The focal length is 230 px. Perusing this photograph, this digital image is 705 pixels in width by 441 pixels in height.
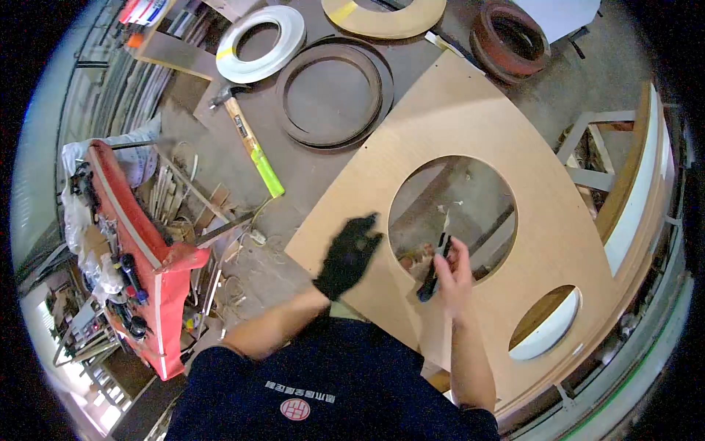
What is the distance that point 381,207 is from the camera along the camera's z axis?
0.467m

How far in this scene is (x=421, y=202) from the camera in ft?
3.906

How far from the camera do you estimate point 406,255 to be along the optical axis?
1266mm

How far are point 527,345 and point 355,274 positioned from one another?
610 mm

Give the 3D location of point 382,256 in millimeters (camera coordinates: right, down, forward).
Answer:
(59, 76, 476)

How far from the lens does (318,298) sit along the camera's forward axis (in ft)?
1.146

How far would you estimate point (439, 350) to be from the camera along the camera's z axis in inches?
19.98

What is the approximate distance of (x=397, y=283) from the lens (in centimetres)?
48.0

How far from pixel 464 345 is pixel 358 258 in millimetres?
268

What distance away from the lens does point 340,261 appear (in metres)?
0.383

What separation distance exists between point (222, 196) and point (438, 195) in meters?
1.330

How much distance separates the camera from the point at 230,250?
139.4 cm

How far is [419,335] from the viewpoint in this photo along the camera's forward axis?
0.506m

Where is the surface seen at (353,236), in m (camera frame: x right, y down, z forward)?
(-0.002, 0.027, 0.385)

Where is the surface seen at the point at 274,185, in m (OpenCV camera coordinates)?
(-0.179, -0.077, 0.477)
